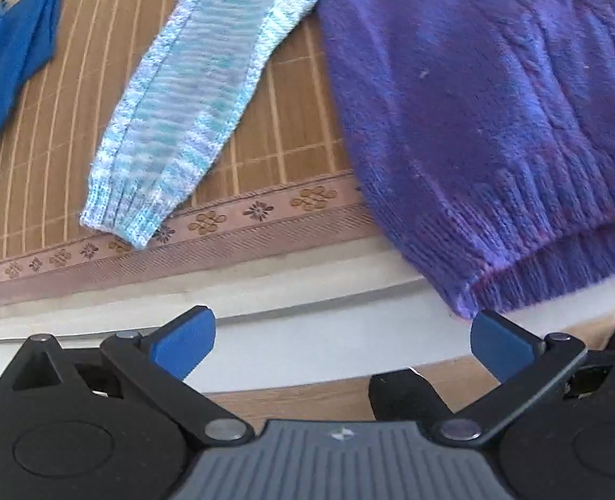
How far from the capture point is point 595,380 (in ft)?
0.24

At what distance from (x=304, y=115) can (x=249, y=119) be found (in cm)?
3.3

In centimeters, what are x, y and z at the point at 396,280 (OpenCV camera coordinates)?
(4.4, 1.5, 19.3)

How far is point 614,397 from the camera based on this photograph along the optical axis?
0.06 meters

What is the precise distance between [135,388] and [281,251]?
0.445 feet

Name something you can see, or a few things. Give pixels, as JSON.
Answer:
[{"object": "white table", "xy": [292, 310]}, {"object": "purple sweater", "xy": [505, 71]}]

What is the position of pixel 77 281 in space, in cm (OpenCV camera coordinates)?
(-16.0, 2.3, 24.2)

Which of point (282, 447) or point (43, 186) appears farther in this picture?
point (43, 186)

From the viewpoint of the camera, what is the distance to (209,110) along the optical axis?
0.22 m

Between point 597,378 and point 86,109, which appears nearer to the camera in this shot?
point 597,378

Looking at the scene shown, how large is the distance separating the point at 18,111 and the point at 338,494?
1.333ft

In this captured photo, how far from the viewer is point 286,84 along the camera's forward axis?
0.737ft

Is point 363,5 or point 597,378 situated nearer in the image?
point 597,378

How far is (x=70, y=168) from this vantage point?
251 mm

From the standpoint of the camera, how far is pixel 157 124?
230 millimetres

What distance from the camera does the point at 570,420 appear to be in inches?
2.22

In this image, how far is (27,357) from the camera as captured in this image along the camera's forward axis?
8.1cm

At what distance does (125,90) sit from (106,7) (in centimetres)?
13.0
